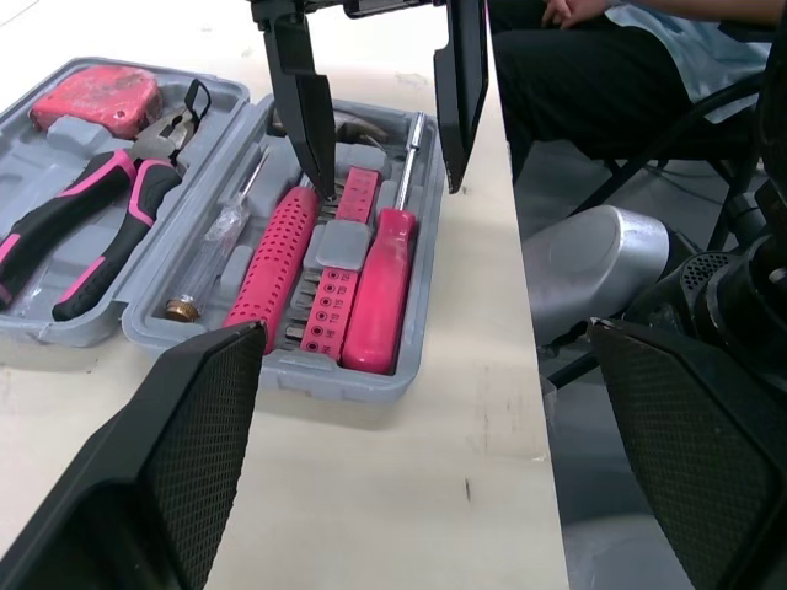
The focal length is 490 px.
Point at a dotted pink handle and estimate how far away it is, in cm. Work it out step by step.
Location: (277, 264)
Endpoints: (254, 256), (299, 275)
Size in the image = sqrt((299 - 254)^2 + (275 - 256)^2) = 49 px
Physical size ≈ 2.2 cm
Depth = focal length * physical size / size in the image = 490 * 2.2 / 49 = 22.0 cm
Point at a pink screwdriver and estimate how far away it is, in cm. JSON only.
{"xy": [383, 289], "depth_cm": 21.1}
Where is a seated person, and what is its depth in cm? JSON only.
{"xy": [640, 62], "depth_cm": 85.4}
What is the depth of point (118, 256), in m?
0.216
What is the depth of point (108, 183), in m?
0.242
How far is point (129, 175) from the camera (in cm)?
25.0
